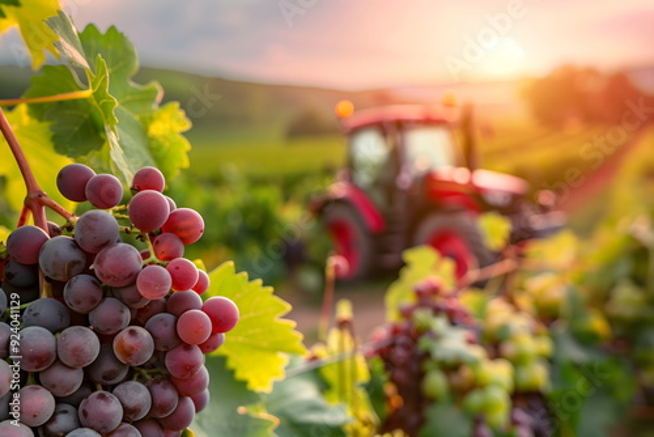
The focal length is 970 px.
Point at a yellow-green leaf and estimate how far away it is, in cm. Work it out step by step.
Position in the image: (255, 329)
Edges: (232, 262), (271, 389)
Size in pixels = √((271 - 232)² + (389 - 262)²) = 133 px
True size ≈ 6.3 cm
Distance = focal length × true size / size in pixels = 970 × 6.3 / 133 = 45.9 cm
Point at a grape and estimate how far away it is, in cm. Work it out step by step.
Position in the image: (118, 264)
Edges: (94, 270), (140, 259)
Size in pixels = √((140 - 94)² + (270 - 259)²) = 47 px
True size ≈ 1.7 cm
Distance = focal length × true size / size in pixels = 970 × 1.7 / 47 = 35.1 cm
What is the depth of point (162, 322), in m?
0.358
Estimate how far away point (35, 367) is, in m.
0.340
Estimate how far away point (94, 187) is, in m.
0.362
